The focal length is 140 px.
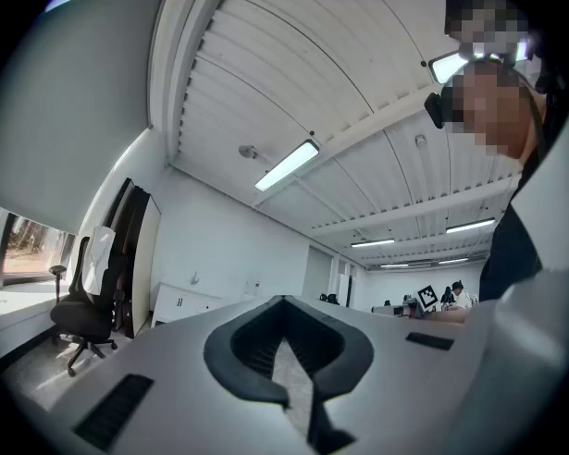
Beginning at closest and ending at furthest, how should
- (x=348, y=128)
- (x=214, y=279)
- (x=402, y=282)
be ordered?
(x=348, y=128) < (x=214, y=279) < (x=402, y=282)

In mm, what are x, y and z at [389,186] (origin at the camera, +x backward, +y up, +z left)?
(-1976, 690, -1760)

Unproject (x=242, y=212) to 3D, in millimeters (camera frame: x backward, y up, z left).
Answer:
(-3203, 361, 978)

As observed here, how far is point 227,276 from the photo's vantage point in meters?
2.674

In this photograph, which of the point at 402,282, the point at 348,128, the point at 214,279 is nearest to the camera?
the point at 348,128

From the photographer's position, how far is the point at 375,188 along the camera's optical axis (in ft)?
6.959

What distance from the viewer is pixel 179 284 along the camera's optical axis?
2.086 metres

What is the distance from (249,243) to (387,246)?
4396 millimetres

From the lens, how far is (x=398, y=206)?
7.704 feet

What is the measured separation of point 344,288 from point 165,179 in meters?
6.617

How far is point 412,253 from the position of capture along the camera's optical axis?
4.228m

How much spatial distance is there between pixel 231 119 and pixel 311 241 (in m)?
3.835

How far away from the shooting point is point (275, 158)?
2064 millimetres

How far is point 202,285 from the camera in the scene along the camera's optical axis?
233.2 centimetres

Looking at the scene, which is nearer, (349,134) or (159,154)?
(349,134)

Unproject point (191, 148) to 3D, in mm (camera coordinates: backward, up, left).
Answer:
(-2056, 1440, 1685)

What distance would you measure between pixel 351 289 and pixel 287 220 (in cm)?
412.8

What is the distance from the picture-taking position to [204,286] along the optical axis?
236.0 cm

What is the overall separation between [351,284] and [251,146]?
5.931 metres

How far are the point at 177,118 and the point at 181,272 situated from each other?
2552 millimetres

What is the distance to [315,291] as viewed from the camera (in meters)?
4.391

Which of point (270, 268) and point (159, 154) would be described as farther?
point (270, 268)

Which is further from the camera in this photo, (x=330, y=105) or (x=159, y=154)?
(x=159, y=154)
